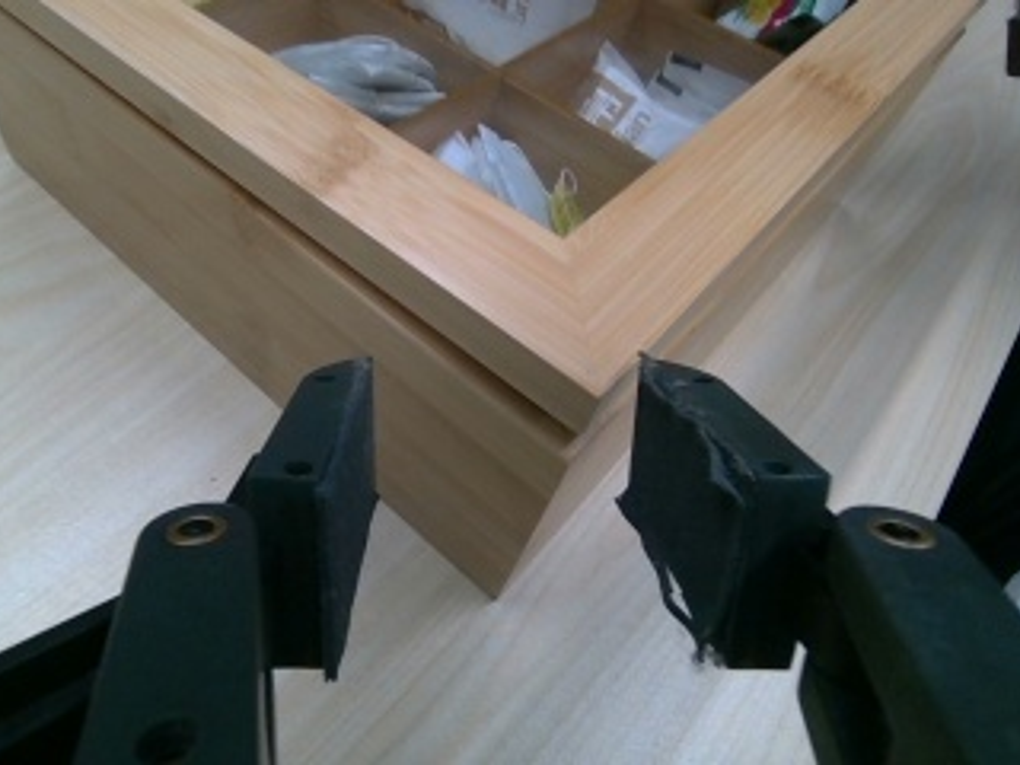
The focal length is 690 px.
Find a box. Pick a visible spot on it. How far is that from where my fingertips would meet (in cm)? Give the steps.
Where the fingertips would meet: at (508, 428), depth: about 11.4 cm
Box: at (329, 253), depth: about 13.7 cm
Ahead = object depth - fingertip depth = 13.7 - 11.4 = 2.3 cm
Right of the fingertips: about -3.3 cm
Down from the fingertips: about -3.3 cm
Distance = sqrt(ahead^2 + right^2 + down^2) = sqrt(2.3^2 + (-3.3)^2 + (-3.3)^2) = 5.2 cm
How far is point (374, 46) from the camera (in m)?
0.165
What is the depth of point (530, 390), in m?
0.113
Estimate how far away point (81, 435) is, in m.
0.190
